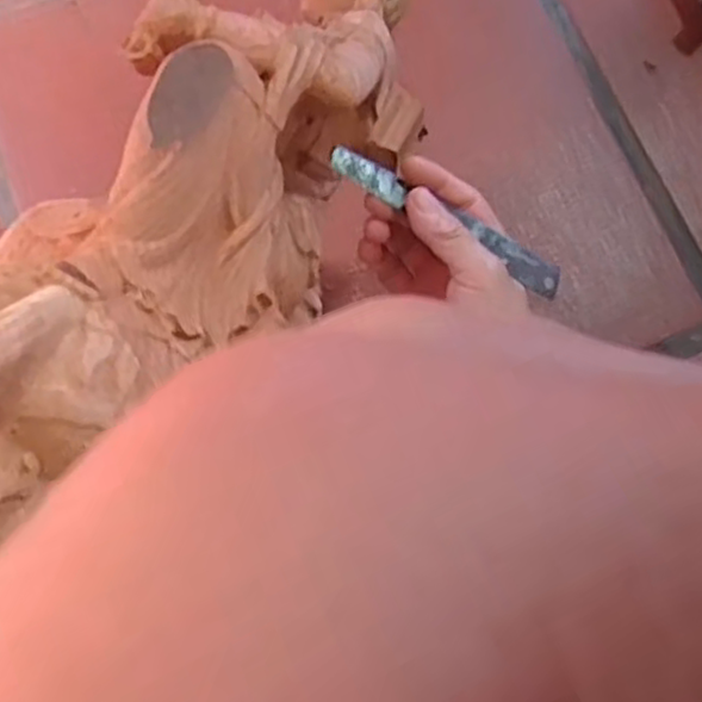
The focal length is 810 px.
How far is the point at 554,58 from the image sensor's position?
686 mm

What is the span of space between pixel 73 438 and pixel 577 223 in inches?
19.05

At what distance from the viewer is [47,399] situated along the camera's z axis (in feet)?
0.974

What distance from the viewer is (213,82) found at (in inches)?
13.64

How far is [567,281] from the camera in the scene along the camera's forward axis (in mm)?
665

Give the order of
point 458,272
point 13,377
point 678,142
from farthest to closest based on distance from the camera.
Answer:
point 678,142, point 458,272, point 13,377

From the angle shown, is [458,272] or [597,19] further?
[597,19]

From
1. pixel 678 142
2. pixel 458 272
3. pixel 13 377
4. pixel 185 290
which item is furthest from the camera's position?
pixel 678 142

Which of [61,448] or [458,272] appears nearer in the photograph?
[61,448]

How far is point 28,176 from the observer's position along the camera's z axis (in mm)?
702

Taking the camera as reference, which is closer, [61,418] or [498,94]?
[61,418]

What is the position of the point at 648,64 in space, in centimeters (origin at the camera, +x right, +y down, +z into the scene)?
(26.3, -25.2, 68.4)

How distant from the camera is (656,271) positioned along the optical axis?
2.168ft

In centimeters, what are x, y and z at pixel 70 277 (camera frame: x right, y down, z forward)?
(-11.1, -3.0, 32.7)

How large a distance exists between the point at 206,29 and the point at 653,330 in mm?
448

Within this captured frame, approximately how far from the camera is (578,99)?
68.5 cm

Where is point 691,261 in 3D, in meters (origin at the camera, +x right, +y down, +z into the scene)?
(0.286, -0.075, 0.662)

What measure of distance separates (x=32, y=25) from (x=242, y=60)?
46.8 centimetres

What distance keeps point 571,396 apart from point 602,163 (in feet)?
0.657

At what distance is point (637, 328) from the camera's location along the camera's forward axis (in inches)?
25.84

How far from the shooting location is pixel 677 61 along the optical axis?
67.7 centimetres

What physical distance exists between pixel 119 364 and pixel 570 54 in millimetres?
534

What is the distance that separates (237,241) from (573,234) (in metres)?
0.368
